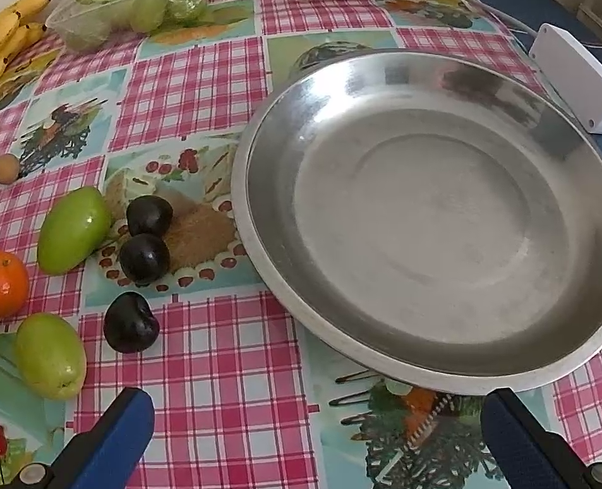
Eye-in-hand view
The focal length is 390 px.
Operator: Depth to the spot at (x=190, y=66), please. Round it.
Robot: About 0.30 meters.
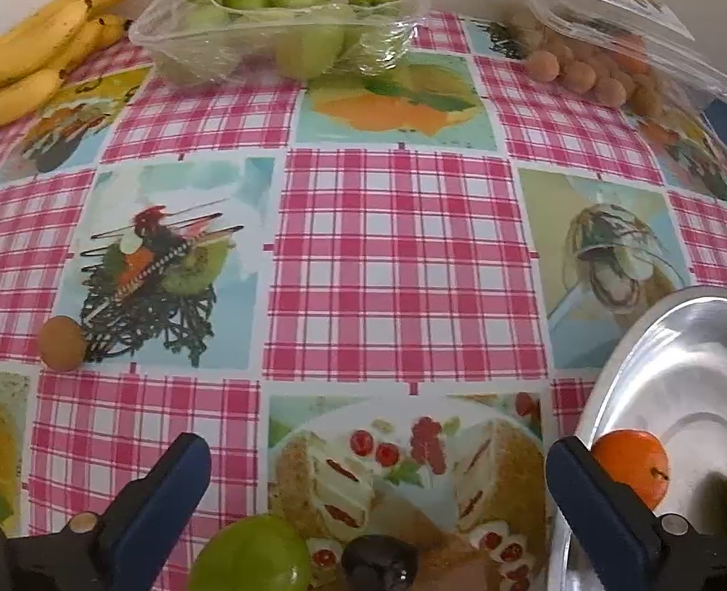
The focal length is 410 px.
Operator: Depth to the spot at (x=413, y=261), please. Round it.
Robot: About 0.18 meters.
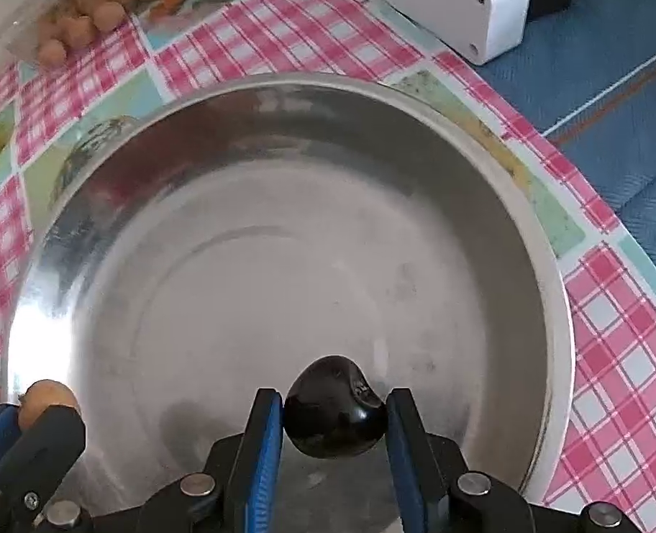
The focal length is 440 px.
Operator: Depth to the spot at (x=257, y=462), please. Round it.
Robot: About 0.08 meters.
